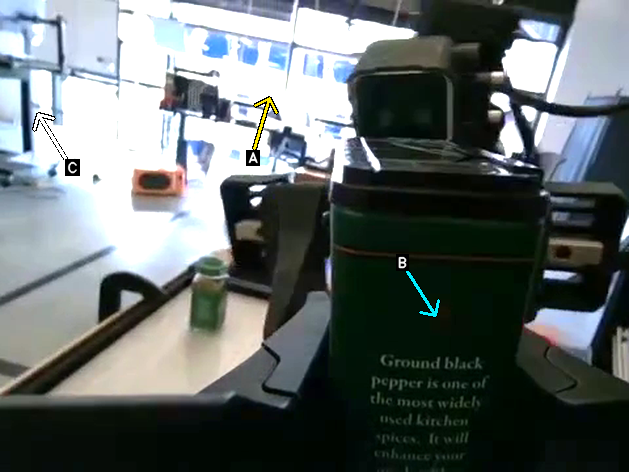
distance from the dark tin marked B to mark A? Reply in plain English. They're about 3.99 m apart.
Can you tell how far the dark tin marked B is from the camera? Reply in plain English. Close to 0.07 m.
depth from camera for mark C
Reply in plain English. It's 3.84 m away.
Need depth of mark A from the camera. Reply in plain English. Approximately 3.84 m.
